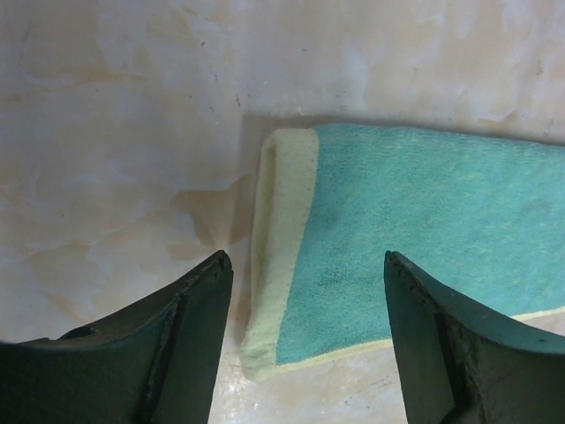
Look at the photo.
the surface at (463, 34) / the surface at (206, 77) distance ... 0.12 meters.
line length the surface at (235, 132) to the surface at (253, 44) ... 0.03 meters.
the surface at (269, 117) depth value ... 0.15 meters.
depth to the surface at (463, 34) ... 0.16 meters.
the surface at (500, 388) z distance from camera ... 0.06 meters.
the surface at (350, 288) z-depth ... 0.18 meters.
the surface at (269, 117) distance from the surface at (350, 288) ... 0.09 meters.
